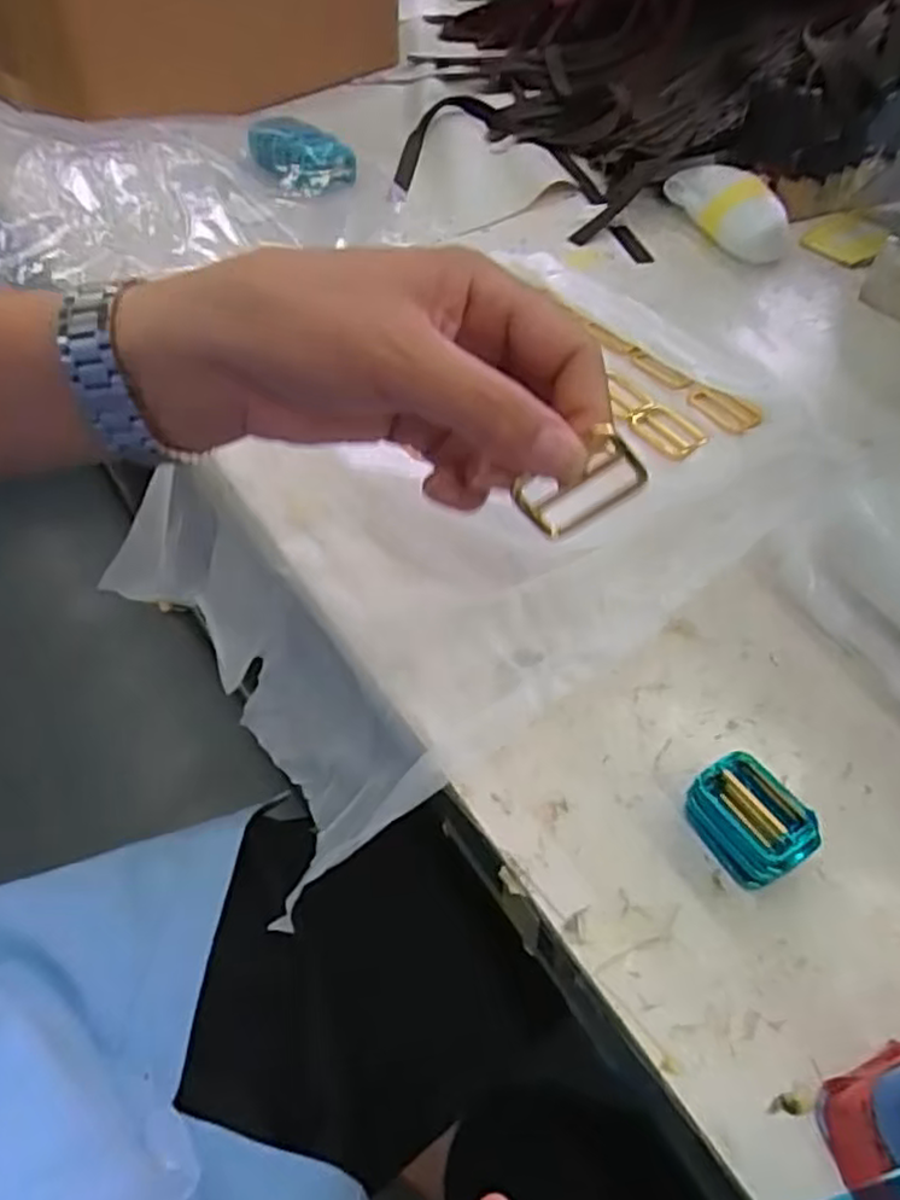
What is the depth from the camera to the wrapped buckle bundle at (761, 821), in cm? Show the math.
Opposite edges: (705, 768), (794, 870)
Physical size across the view ≈ 5.4 cm
Size in pixels = √((794 − 705)² + (870 − 768)²) = 135 px
Focal length ≈ 810 px
Distance from the camera = focal length × physical size ÷ size in pixels = 810 × 5.4 ÷ 135 = 32.4 cm
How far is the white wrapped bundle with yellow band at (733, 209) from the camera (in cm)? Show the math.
Opposite edges: (685, 168), (779, 260)
Physical size across the view ≈ 10.5 cm
Size in pixels = √((779 − 685)² + (260 − 168)²) = 132 px
Distance from the camera = focal length × physical size ÷ size in pixels = 810 × 10.5 ÷ 132 = 64.4 cm
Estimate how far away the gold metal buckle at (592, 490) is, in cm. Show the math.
Opposite edges: (525, 518), (635, 454)
Physical size across the view ≈ 4.5 cm
Size in pixels = √((635 − 525)² + (518 − 454)²) = 127 px
Distance from the camera = focal length × physical size ÷ size in pixels = 810 × 4.5 ÷ 127 = 28.7 cm
